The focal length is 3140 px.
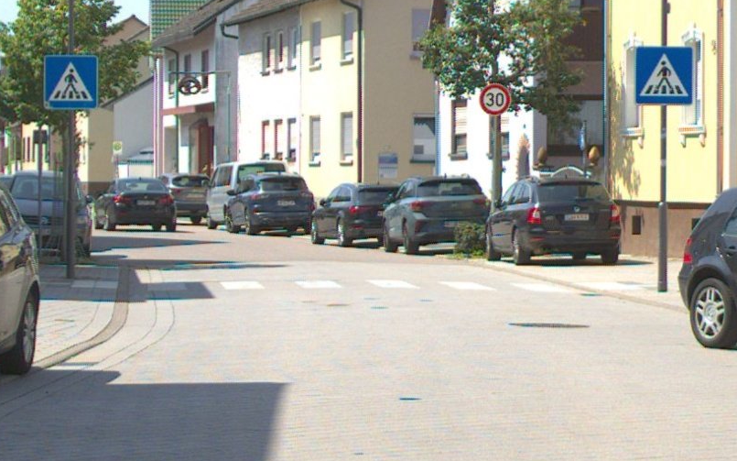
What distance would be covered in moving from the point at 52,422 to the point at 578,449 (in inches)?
131

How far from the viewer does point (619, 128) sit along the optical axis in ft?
220

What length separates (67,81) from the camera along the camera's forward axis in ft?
144

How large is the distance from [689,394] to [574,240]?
30213 millimetres

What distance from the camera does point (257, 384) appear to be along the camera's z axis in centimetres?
2213

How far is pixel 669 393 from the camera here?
21.5m

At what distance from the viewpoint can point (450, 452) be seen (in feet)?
55.8

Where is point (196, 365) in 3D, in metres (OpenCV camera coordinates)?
(-1.34, 1.04, 24.43)

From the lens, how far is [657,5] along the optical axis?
57553 millimetres

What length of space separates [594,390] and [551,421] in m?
2.99

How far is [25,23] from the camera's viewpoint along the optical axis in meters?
51.6

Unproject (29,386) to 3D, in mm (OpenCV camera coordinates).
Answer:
(-2379, 1088, 22149)

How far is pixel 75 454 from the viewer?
16893mm

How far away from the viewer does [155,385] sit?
22112mm

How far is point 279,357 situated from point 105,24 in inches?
1046

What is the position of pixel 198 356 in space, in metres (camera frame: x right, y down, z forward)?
(-1.38, 1.02, 25.47)
